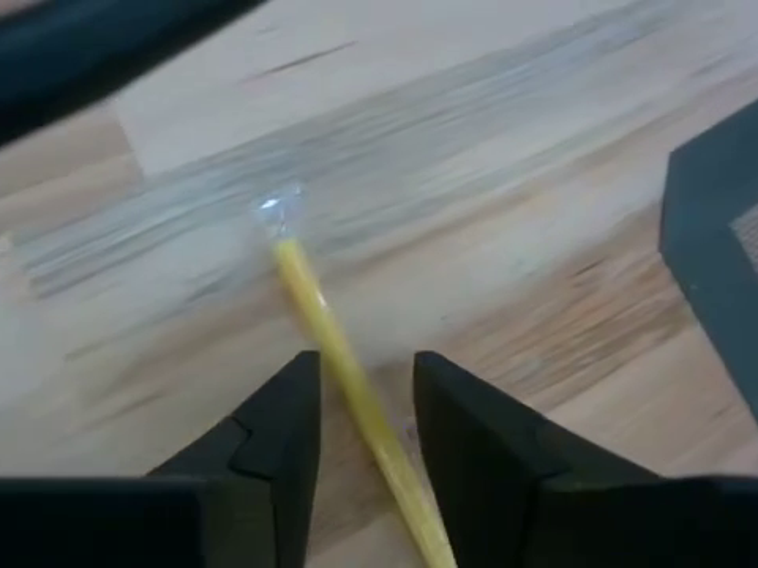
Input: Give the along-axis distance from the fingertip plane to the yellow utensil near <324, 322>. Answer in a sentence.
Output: The forward distance from the fingertips along the approach axis to the yellow utensil near <324, 322> is 16 millimeters.
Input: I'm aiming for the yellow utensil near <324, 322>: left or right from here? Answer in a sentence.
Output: In the photo, the yellow utensil near <324, 322> is found to the left of the gripper.
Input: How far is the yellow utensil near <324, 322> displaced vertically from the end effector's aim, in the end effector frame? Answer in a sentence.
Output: In the wrist view, the vertical jog that puts the tool tip in line with the yellow utensil near <324, 322> is 6 millimeters up.
